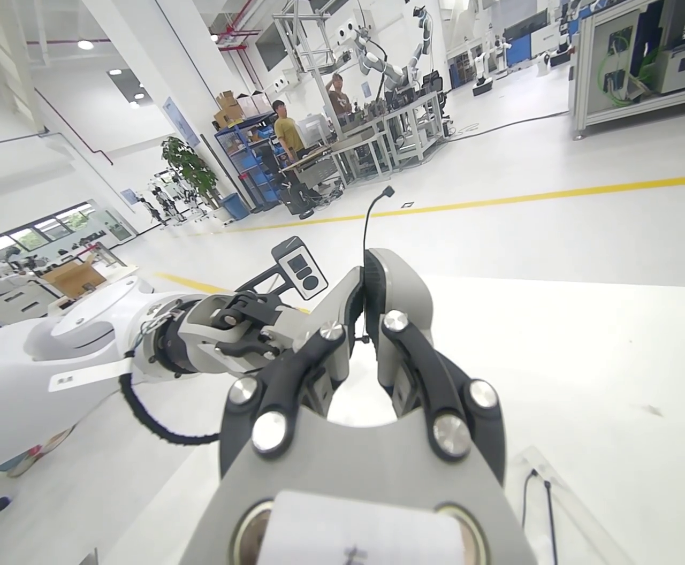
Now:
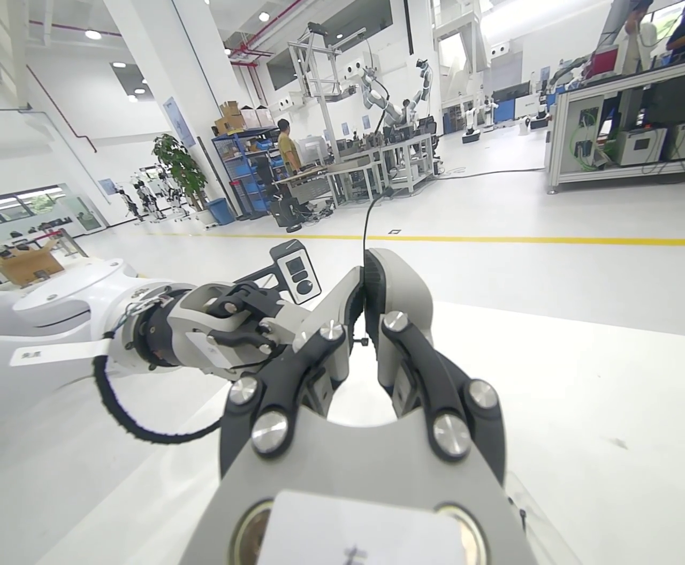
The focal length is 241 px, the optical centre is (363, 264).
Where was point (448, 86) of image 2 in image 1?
[452, 33]
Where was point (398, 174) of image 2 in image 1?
[406, 142]
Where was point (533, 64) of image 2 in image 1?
out of view
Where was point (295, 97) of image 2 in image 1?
[289, 74]
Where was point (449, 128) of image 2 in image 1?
[457, 80]
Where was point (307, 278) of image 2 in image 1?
[312, 274]
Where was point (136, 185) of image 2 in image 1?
[154, 191]
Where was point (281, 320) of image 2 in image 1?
[280, 327]
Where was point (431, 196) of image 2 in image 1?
[443, 161]
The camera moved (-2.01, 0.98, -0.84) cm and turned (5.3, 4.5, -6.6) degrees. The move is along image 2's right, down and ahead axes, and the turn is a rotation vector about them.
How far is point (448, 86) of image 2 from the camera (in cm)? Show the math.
In image 1: (452, 33)
Lens distortion: small
With the camera's turn undone = (452, 33) rotated by (-5.3, -4.5, 6.6) degrees = (447, 87)
Parallax in x = 447 - 448 = -1 px, too small to triangulate
Estimated depth: about 544.0 cm
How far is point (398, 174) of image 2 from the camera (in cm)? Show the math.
In image 1: (406, 142)
Lens distortion: small
With the camera's turn undone = (406, 142) rotated by (-5.3, -4.5, 6.6) degrees = (397, 174)
Parallax in x = 397 - 398 = -1 px, too small to triangulate
Estimated depth: about 390.1 cm
